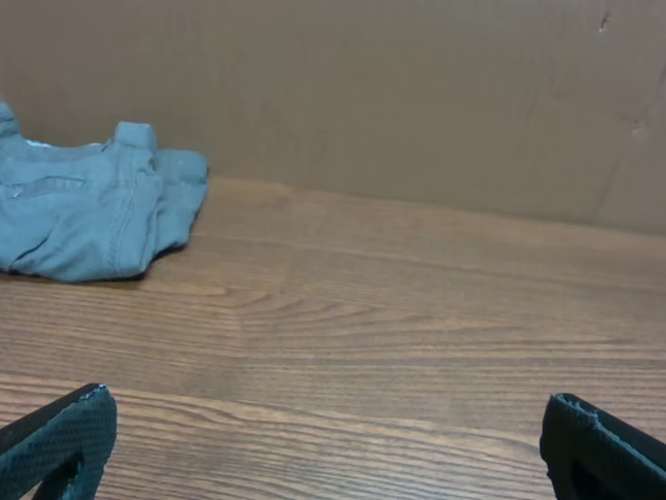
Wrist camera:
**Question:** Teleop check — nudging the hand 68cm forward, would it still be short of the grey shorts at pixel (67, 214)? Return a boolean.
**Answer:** false

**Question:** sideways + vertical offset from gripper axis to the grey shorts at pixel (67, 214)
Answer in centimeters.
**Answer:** left: 24.1cm, then down: 7.7cm

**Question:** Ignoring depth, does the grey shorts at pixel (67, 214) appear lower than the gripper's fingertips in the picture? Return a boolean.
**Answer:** false

